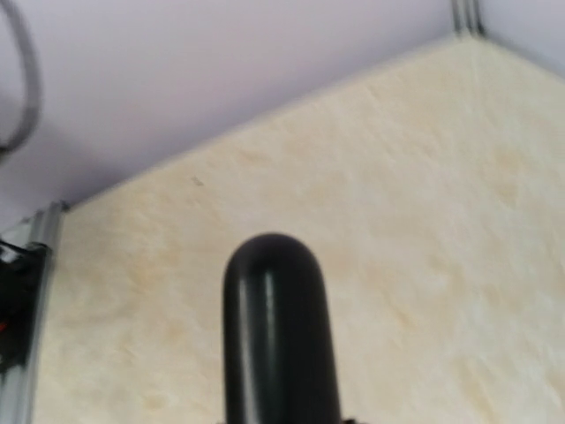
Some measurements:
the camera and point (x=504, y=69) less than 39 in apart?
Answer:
yep
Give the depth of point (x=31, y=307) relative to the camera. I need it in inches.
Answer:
19.5 in from the camera.
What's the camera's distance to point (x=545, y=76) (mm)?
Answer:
The depth is 498 mm.
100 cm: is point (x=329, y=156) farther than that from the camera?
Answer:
nope
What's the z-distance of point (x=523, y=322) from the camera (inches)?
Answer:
Looks like 11.6 in.
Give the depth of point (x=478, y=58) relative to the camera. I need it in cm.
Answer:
Somewhere near 57.6 cm.
